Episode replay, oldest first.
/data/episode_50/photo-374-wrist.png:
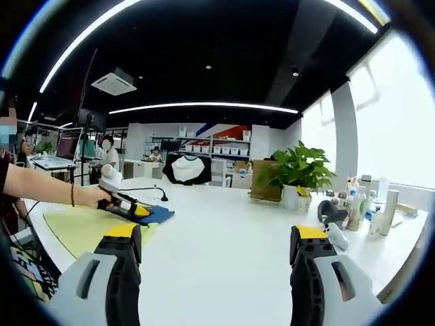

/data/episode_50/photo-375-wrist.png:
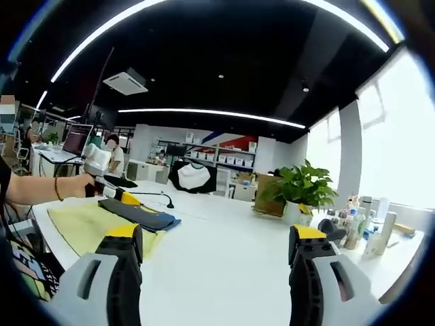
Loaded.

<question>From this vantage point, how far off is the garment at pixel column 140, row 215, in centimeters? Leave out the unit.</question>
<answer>46.9</answer>
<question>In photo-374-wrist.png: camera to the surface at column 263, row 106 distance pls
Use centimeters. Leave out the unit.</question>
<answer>361.5</answer>
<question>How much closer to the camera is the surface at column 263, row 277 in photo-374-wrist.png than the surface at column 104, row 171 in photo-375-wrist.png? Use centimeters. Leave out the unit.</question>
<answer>8.1</answer>
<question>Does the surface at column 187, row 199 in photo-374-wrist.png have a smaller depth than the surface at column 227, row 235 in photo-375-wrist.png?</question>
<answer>No</answer>
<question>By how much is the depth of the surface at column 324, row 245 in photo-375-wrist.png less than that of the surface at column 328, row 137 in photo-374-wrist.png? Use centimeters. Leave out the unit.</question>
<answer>230.2</answer>
